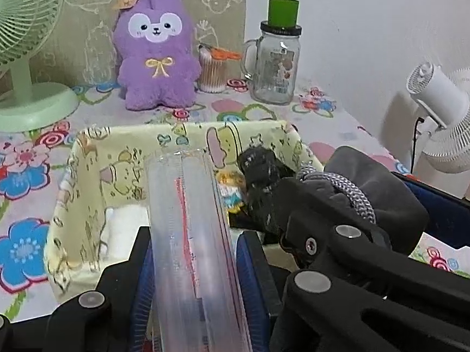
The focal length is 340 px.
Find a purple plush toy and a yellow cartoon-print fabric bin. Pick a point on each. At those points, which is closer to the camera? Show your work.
Purple plush toy: pixel (153, 34), depth ≈ 52.8 cm
Yellow cartoon-print fabric bin: pixel (104, 174), depth ≈ 30.4 cm
Comparison: 30.4 < 52.8
Closer: yellow cartoon-print fabric bin
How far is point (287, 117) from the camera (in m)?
0.546
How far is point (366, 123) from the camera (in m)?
0.827
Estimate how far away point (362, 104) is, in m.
0.791
